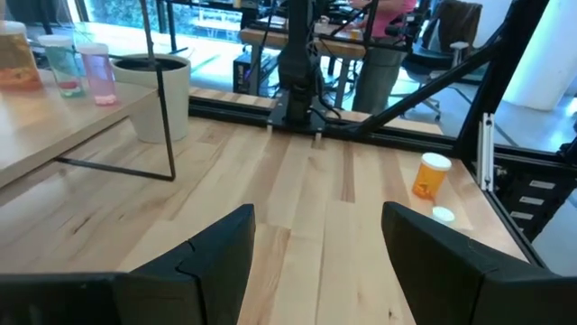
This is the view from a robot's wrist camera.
Q1. how big is the small pink bottle lengthwise
Report lengths in meters.
A1. Probably 0.062 m.

Q2. What's the camera depth reading for the white cap at column 434, row 161 (meters)?
A2. About 0.465 m.

Q3. What is the distance between the camera and the small pink bottle (meters)?
A3. Its depth is about 0.291 m.

